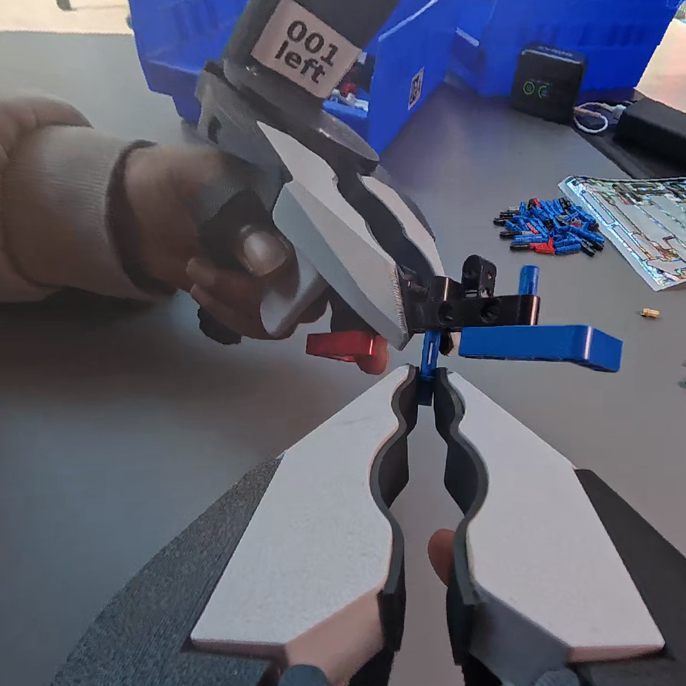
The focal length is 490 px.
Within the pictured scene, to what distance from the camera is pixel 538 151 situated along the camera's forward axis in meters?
0.520

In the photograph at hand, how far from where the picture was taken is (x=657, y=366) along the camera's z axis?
0.294 meters

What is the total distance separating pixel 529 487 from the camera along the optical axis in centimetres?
8.1

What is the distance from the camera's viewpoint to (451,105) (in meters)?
0.592

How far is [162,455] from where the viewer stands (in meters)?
0.254

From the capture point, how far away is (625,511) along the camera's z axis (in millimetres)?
73

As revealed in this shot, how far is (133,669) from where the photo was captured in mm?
61

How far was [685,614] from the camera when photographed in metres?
0.054

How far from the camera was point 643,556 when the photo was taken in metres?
0.064
